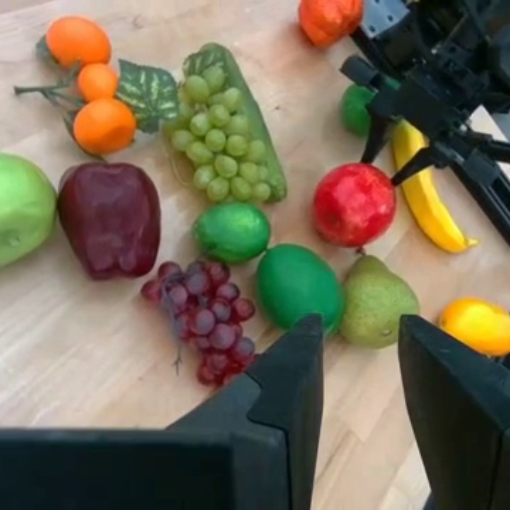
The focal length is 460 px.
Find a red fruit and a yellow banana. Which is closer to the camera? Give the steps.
Red fruit: at (356, 190), depth ≈ 39.7 cm
Yellow banana: at (437, 224), depth ≈ 53.7 cm
Compare the depths: 39.7 < 53.7
Closer: red fruit
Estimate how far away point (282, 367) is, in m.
0.077
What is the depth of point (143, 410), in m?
0.324
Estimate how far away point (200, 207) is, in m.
0.399
